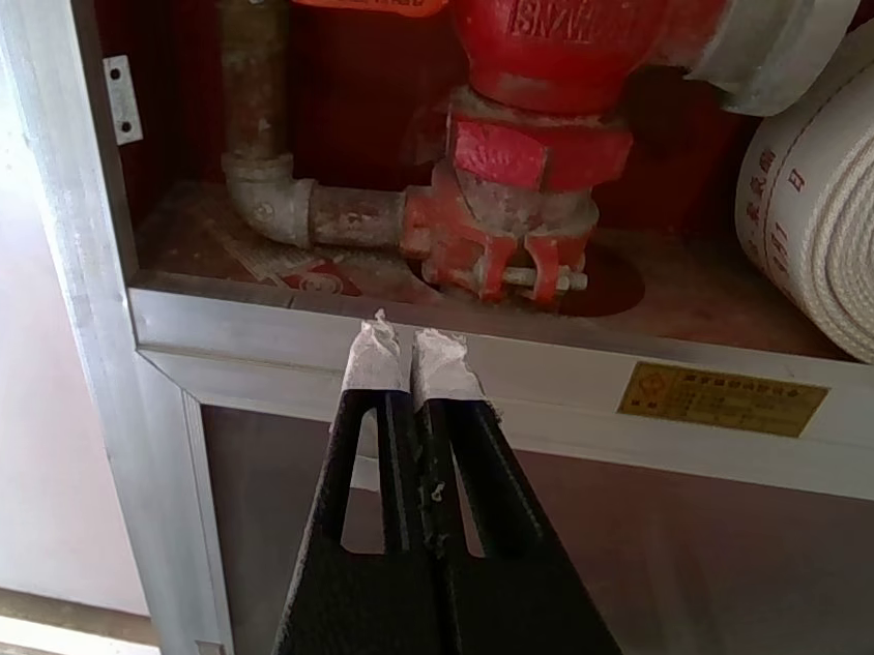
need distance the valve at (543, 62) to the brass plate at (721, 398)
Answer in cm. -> 18.2 cm
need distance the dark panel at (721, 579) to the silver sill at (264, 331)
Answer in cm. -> 32.0 cm
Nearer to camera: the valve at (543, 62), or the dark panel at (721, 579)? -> the valve
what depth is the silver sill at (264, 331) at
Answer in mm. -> 357 mm
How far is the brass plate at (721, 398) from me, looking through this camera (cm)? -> 32.9 cm
